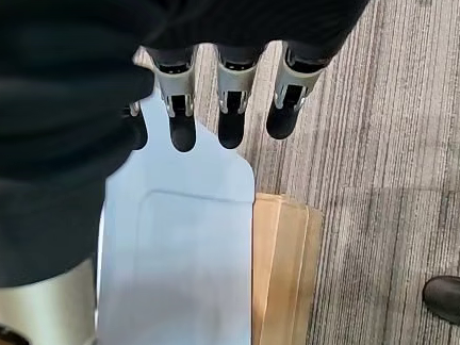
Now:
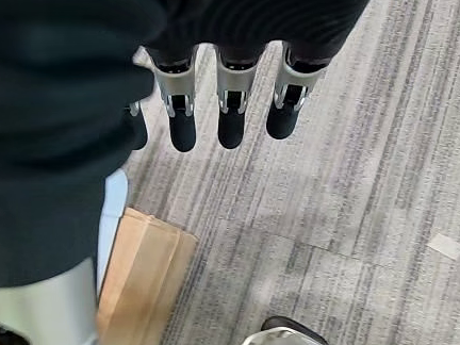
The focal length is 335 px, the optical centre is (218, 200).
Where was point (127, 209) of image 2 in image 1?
[257, 193]
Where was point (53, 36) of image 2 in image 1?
on the gripper
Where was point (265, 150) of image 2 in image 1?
[379, 103]
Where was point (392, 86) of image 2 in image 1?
out of view
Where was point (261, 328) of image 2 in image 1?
[422, 292]
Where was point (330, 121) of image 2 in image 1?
[452, 49]
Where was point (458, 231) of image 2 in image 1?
out of view
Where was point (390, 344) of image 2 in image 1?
out of view
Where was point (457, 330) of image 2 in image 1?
out of view
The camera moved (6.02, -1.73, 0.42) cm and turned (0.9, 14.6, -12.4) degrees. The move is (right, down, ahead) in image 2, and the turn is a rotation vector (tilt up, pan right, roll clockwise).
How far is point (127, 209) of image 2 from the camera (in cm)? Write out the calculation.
Match in image 1: (257, 193)
Lens distortion: small
Without the rotation = (257, 193) rotated by (-0.9, -14.6, 12.4) degrees = (172, 198)
Disparity in x = 172 − 127 = 45 px
Pixels from centre = 172 − 218 = -46 px
Depth = (focal length × move right − pixels from centre × move ahead) ÷ disparity = (335 × 6.02 − (-46) × 0.42) ÷ 45 = (2016.7 − (-19.32)) ÷ 45 = 2036.02 ÷ 45 = 45.2 cm
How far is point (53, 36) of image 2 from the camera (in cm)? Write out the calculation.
Match in image 1: it moves with the camera, so can't triangulate
Depth ≈ 4.4 cm
